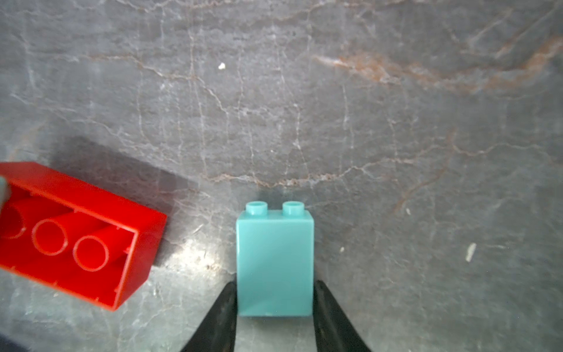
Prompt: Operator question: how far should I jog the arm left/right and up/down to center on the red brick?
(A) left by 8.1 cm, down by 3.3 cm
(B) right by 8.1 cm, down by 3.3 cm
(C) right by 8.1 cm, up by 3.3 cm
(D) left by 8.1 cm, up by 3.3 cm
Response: D

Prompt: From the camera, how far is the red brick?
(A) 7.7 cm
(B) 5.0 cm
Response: A

